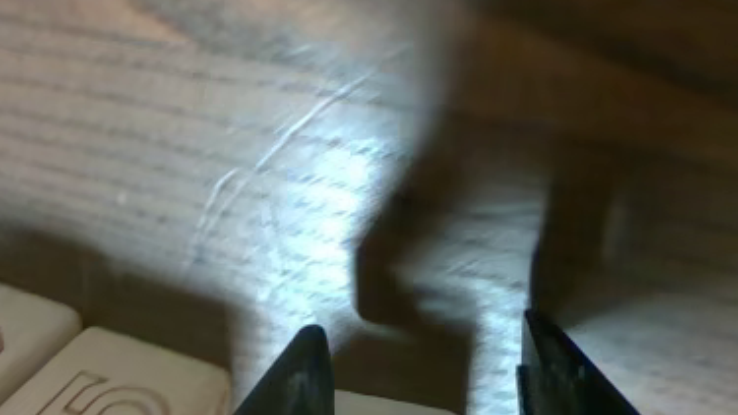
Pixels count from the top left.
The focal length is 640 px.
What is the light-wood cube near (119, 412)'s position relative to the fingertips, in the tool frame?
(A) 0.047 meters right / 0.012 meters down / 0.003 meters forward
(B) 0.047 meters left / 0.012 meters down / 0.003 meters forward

B

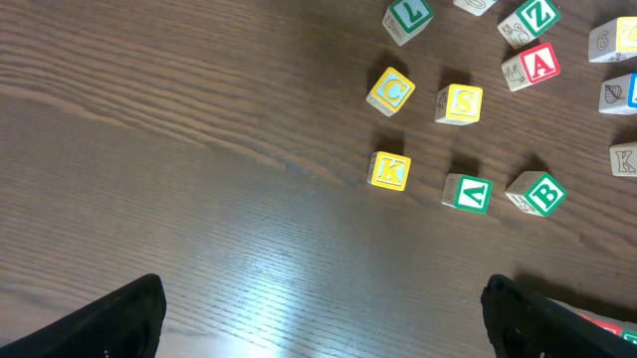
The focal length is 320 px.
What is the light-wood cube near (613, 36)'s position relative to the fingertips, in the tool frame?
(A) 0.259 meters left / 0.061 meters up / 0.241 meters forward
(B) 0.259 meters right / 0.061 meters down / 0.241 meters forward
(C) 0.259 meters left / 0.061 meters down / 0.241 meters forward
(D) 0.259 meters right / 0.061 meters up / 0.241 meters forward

D

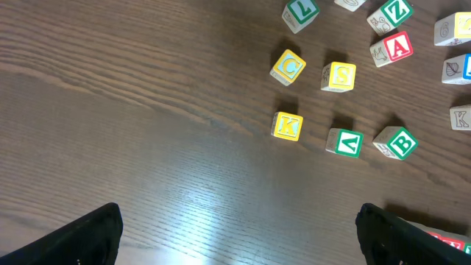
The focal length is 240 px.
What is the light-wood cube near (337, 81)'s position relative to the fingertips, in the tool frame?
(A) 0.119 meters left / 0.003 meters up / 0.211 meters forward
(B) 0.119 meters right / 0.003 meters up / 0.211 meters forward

B

